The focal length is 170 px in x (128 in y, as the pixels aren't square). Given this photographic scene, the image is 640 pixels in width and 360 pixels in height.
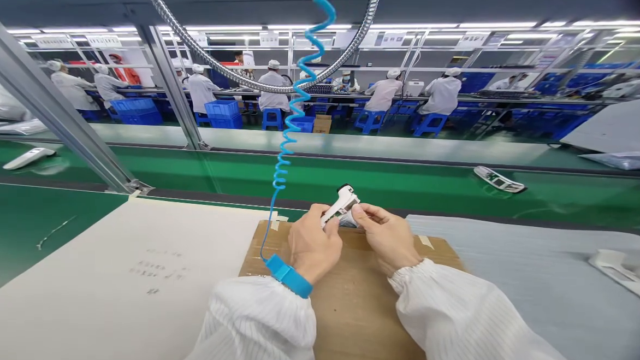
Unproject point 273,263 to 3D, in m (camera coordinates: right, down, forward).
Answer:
(-0.057, 0.133, 0.195)

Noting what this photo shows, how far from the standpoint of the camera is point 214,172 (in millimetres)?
777

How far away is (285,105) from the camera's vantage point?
10.261 ft

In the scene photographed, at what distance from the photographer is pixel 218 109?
109.33 inches

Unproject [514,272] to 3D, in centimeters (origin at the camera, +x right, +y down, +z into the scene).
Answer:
(31.0, 20.3, 35.2)

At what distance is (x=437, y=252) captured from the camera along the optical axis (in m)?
0.359

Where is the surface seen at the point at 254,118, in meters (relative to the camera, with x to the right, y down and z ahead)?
(-1.969, -2.426, 4.840)

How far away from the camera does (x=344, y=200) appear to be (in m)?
0.296

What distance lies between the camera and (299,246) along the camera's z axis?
227mm

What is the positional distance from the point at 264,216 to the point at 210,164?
1.937 feet

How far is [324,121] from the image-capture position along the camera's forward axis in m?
2.874

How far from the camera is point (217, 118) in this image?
9.594 ft

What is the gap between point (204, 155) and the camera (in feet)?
2.259
